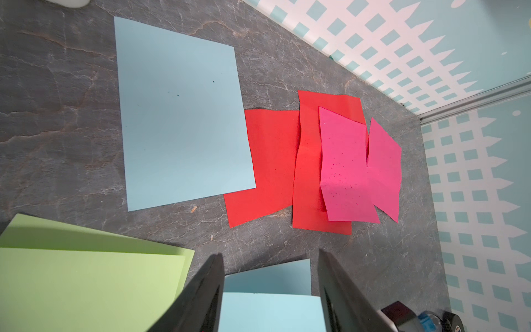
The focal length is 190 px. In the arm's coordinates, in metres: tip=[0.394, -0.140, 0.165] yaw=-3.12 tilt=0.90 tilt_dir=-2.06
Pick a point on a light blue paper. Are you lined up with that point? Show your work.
Light blue paper: at (187, 152)
Where the gripper would land if it went straight down: (200, 239)
Offset right in the image ~ -0.027 m
Offset up in the image ~ 0.096 m
Image right, in the arm's axes = (cos(yaw), sin(yaw)) = (cos(-3.12), sin(-3.12)) = (-1.000, -0.022)
Image up, in the arm's axes = (-sin(yaw), cos(yaw)) = (0.022, -1.000)
Move = offset right * image right + offset up * image up = -0.027 * (-1.000, -0.022) + 0.096 * (0.022, -1.000) = (0.029, -0.095) m
New position = tip + move = (0.394, -0.140) + (0.029, -0.095) = (0.423, -0.235) m
Distance to move = sqrt(0.029**2 + (-0.095)**2) = 0.099 m
Lined up (within 0.02 m)? 0.099 >= 0.02, so no
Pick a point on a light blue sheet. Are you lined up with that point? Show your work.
Light blue sheet: at (257, 313)
Where the gripper would land if it went straight down: (200, 239)
Offset right in the image ~ 0.073 m
Offset up in the image ~ -0.082 m
Image right, in the arm's axes = (cos(yaw), sin(yaw)) = (cos(-3.12), sin(-3.12)) = (-1.000, -0.022)
Image up, in the arm's axes = (-sin(yaw), cos(yaw)) = (0.022, -1.000)
Move = offset right * image right + offset up * image up = 0.073 * (-1.000, -0.022) + (-0.082) * (0.022, -1.000) = (-0.075, 0.080) m
New position = tip + move = (0.394, -0.140) + (-0.075, 0.080) = (0.319, -0.060) m
Distance to move = sqrt((-0.075)**2 + 0.080**2) = 0.110 m
Lined up (within 0.02 m)? 0.110 >= 0.02, so no
